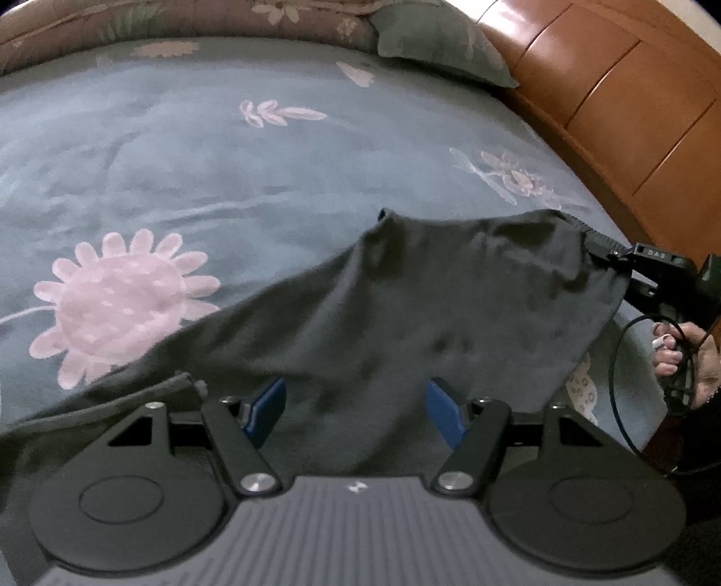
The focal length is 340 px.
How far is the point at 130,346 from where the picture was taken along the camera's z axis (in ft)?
0.564

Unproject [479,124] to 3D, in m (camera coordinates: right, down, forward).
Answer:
(0.250, -0.368, 0.579)

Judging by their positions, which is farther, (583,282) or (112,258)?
(583,282)

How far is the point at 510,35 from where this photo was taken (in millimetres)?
699

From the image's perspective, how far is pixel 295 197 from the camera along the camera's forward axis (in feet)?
0.947

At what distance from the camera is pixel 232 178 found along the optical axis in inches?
11.02

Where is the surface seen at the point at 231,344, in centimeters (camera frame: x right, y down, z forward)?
(-6.9, 2.1, 17.8)

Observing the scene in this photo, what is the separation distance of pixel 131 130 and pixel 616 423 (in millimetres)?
628

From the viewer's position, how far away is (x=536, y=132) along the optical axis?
726mm

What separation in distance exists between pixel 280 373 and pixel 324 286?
0.070 meters

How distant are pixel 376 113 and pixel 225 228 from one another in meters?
0.327

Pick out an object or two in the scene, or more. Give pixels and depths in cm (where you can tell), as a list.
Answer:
- headboard [609,90]
- bed [225,180]: 27.6 cm
- garment [406,306]: 24.2 cm
- pillow [432,40]: 62.1 cm

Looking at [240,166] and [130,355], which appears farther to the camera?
[240,166]

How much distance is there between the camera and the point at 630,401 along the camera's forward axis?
289 millimetres

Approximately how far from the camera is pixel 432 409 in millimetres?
136

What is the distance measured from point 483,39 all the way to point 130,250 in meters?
0.995

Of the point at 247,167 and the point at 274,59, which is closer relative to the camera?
the point at 247,167

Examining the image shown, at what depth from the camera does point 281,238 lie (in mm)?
257
